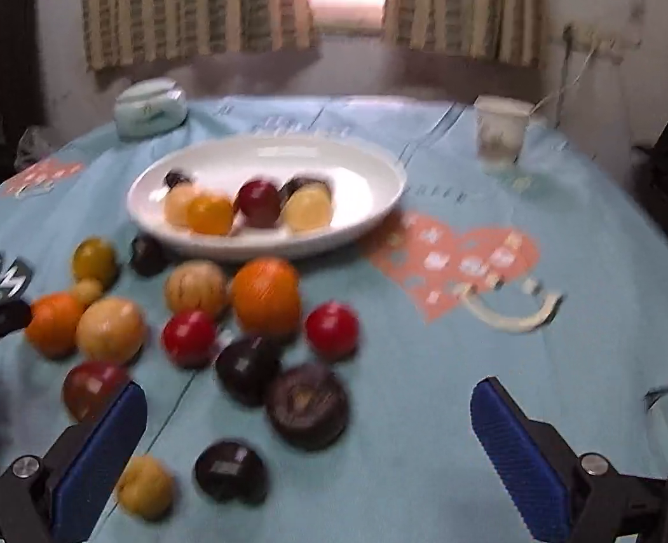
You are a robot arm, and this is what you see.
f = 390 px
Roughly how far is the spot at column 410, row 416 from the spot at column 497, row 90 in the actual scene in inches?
45.6 in
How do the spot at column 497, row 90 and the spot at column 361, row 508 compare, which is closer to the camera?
The spot at column 361, row 508
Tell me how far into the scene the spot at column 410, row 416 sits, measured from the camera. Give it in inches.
7.2 in
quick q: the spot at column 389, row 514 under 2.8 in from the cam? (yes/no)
No
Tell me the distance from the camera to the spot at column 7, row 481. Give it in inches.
2.0 in
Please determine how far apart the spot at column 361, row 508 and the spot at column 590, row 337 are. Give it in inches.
7.1 in
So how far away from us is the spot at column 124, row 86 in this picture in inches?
48.3 in
